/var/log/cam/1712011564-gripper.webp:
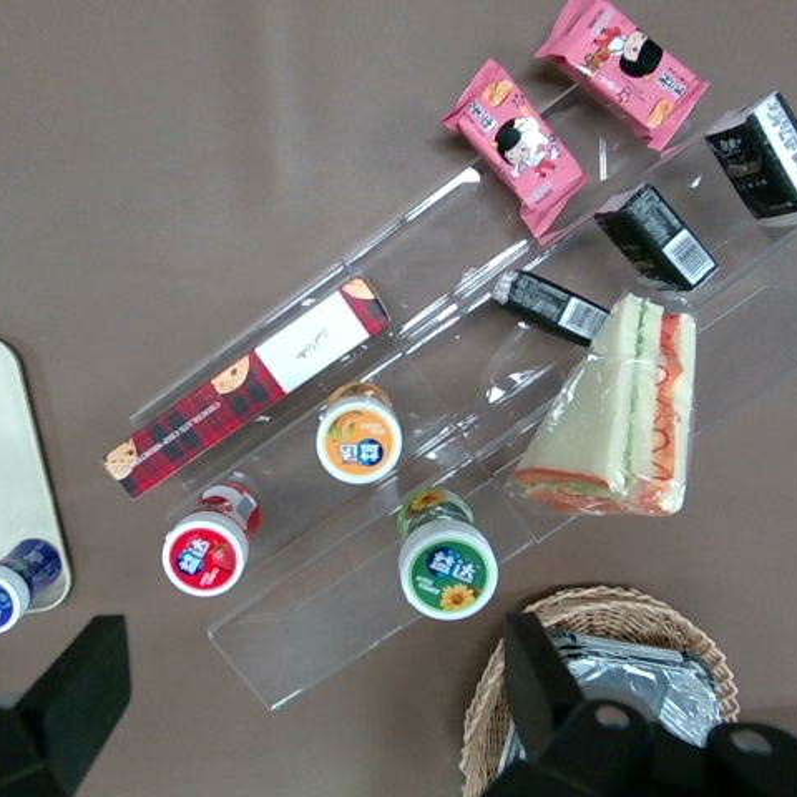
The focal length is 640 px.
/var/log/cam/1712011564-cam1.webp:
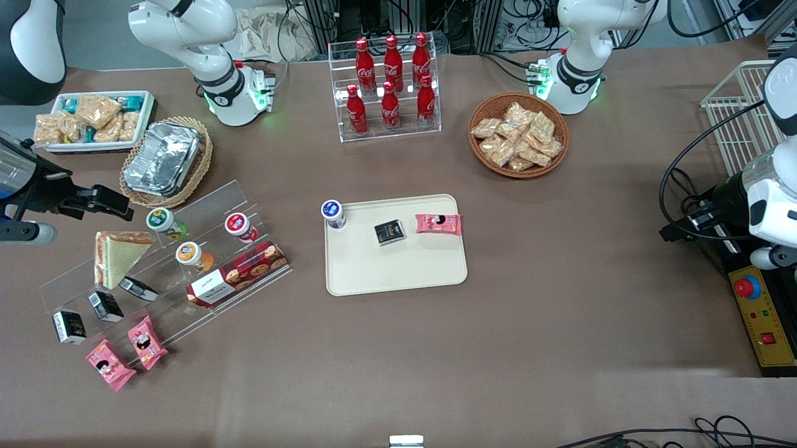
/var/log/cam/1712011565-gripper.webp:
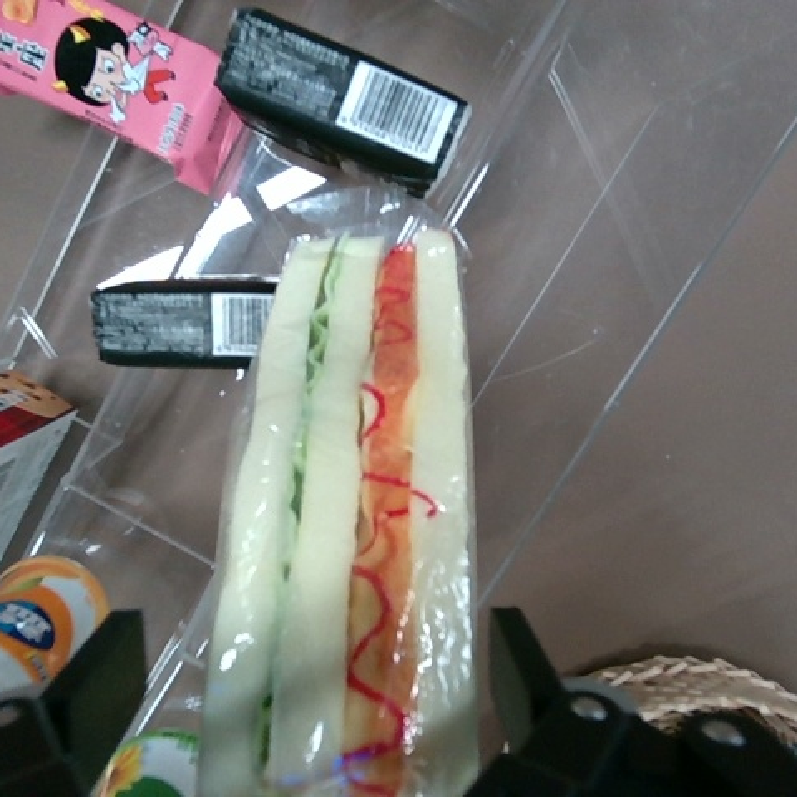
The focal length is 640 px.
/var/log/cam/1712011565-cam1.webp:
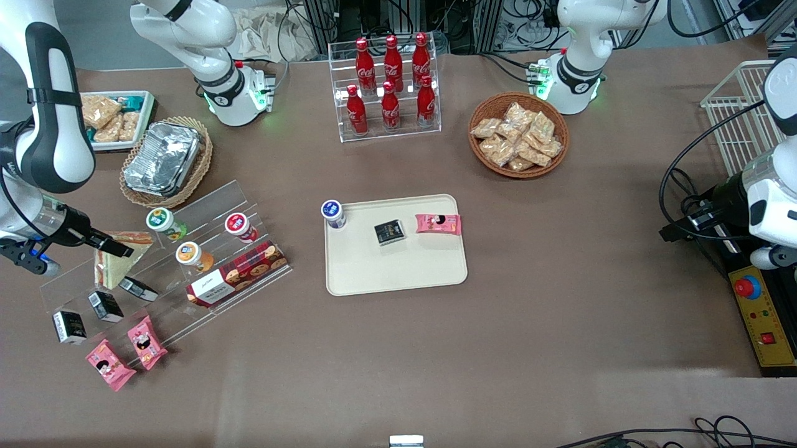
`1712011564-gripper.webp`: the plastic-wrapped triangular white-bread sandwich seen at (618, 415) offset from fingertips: 145mm right, 20mm up, 191mm forward
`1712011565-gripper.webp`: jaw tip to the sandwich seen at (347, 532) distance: 35mm
